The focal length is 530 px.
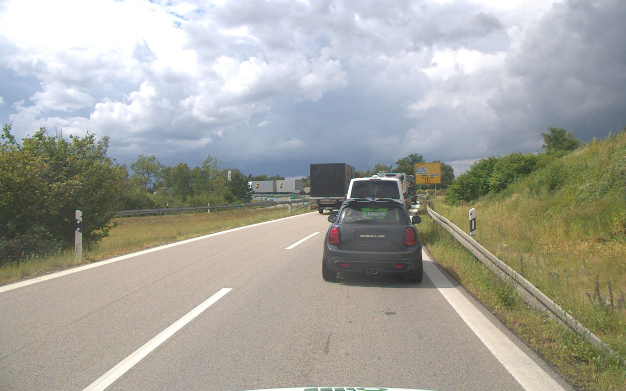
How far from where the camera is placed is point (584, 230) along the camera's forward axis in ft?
55.4

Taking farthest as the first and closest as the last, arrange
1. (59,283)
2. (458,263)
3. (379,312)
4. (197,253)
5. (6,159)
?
1. (6,159)
2. (197,253)
3. (458,263)
4. (59,283)
5. (379,312)

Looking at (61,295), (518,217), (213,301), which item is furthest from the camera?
(518,217)

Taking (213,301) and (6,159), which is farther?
(6,159)

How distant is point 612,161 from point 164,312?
73.3 feet

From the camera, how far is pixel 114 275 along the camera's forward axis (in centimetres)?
985

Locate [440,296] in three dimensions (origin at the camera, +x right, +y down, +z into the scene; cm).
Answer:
(184, 148, 790)

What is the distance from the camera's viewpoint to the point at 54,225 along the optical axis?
60.4ft

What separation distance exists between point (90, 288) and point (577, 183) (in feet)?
73.6

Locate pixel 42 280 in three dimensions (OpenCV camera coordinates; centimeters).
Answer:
(-489, 149, 935)

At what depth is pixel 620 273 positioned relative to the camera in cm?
946

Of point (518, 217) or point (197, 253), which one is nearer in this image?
point (197, 253)

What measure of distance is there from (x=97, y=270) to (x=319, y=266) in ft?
14.7

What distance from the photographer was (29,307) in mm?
7011

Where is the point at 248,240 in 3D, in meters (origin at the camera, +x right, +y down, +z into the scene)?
(-2.26, 1.49, 17.07)

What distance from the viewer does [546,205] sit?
23762 millimetres

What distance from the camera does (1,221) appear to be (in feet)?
56.7

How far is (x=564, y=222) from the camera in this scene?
741 inches

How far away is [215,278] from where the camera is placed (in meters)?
9.39

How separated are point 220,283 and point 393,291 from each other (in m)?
2.85

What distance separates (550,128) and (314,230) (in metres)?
53.7

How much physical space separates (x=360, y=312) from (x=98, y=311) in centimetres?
339

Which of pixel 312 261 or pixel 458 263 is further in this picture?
pixel 312 261
